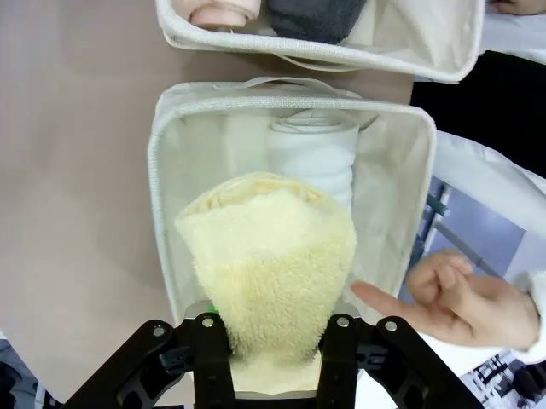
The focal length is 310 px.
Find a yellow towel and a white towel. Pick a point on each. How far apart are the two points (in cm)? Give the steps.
Yellow towel: at (269, 265), depth ≈ 10.5 cm
White towel: at (314, 158), depth ≈ 24.5 cm
Gap in the image plane ≈ 7.0 cm
Depth gap = 24.5 - 10.5 = 14.0 cm
Total distance = √(gap in the image plane² + depth gap²) = √(7.0² + 14.0²) = 15.7 cm
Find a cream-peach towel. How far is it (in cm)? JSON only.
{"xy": [223, 12], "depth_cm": 19.2}
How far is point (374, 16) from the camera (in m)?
0.26
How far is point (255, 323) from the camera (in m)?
0.11
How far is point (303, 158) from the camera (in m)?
0.25
